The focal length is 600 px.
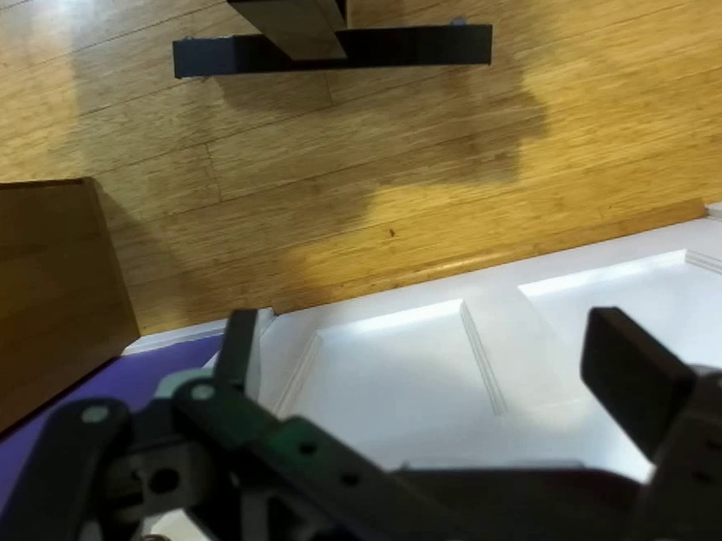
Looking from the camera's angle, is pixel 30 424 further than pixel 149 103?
No

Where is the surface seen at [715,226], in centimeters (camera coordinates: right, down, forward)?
(73.6, -9.1, 132.9)

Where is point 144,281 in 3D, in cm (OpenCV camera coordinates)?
(-56.3, 2.8, 152.8)

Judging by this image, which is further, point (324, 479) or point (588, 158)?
point (588, 158)

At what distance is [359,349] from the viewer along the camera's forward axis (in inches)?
44.27

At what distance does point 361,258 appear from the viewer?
150.5 centimetres

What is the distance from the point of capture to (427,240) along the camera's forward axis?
148.7cm

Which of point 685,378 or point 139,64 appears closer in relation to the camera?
point 685,378

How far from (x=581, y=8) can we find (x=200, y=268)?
1.068m

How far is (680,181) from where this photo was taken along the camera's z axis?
56.23 inches

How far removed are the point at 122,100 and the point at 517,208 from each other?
0.994 metres

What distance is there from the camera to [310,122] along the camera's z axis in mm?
1433

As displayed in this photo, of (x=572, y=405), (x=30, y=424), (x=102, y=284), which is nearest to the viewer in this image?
(x=572, y=405)

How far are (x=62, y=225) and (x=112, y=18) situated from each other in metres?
0.529

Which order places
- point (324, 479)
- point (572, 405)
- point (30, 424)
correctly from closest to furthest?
point (324, 479) < point (572, 405) < point (30, 424)

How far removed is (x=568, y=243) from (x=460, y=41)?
0.545 metres

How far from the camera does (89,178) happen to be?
1482 mm

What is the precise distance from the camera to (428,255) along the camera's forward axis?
149.6cm

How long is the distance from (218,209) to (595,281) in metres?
0.871

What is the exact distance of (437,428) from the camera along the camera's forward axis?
712 millimetres

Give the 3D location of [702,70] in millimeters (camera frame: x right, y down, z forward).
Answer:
(737, -436, 1376)

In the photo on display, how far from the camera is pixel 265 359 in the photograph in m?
1.165

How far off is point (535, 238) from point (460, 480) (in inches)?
56.51
